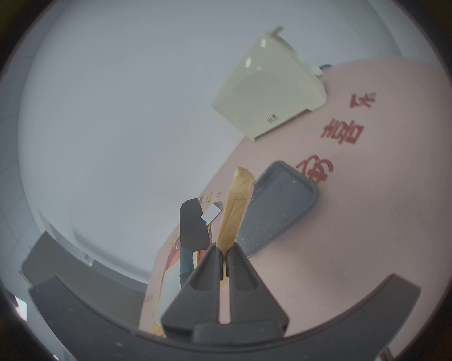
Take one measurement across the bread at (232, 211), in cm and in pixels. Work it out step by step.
True span ~ 1.2 cm
Edges: (224, 209), (244, 215)
Span in pixels = sqrt((244 - 224)**2 + (215 - 209)**2) = 21 px
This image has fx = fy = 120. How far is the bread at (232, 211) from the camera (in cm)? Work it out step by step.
Depth = focal length * true span / span in pixels = 120 * 1.2 / 21 = 6.9 cm
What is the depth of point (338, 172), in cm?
10.5
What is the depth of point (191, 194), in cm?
52.8
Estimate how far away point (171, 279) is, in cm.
29.4
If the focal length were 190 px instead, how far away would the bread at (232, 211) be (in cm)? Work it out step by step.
Depth = focal length * true span / span in pixels = 190 * 1.2 / 21 = 10.9 cm
